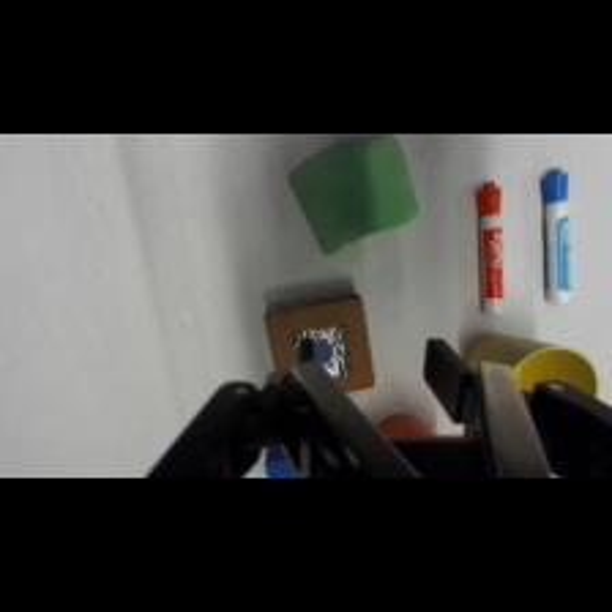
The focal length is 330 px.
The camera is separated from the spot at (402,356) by 0.349 m.
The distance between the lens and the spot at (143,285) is 0.325 m.
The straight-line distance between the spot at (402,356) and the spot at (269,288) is 0.157 m.
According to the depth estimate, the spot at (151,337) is 0.335 m from the camera.
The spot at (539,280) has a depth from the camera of 0.339 m.
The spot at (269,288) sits 0.330 m from the camera.
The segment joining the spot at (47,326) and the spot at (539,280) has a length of 0.499 m.
